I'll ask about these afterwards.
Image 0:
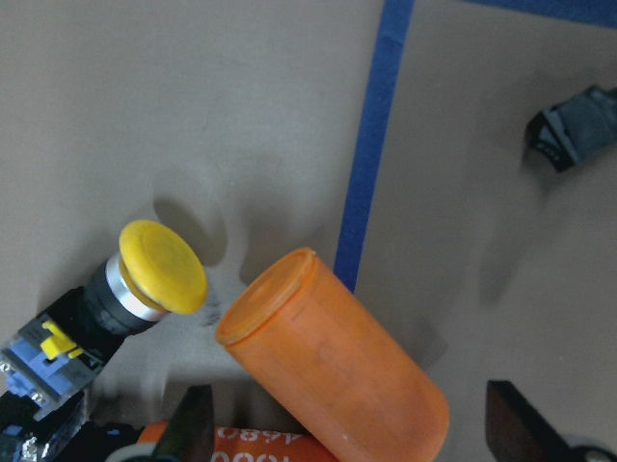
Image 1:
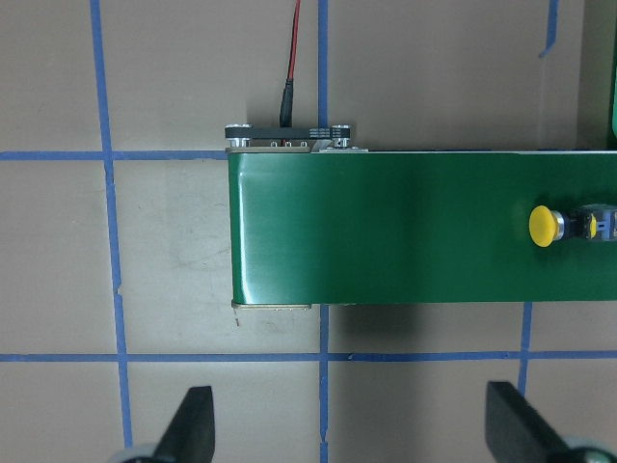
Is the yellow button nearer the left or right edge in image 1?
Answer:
Right
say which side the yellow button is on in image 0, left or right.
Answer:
Left
